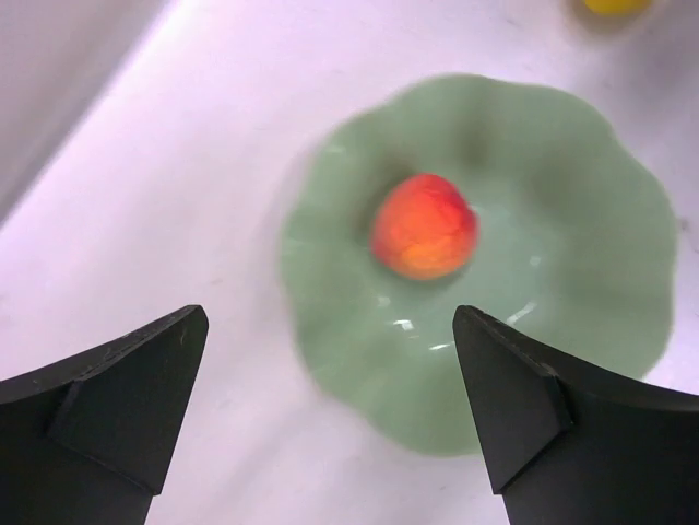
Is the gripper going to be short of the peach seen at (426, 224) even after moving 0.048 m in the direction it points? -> Yes.
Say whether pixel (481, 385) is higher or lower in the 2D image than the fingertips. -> Lower.
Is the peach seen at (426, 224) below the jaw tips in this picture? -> No.
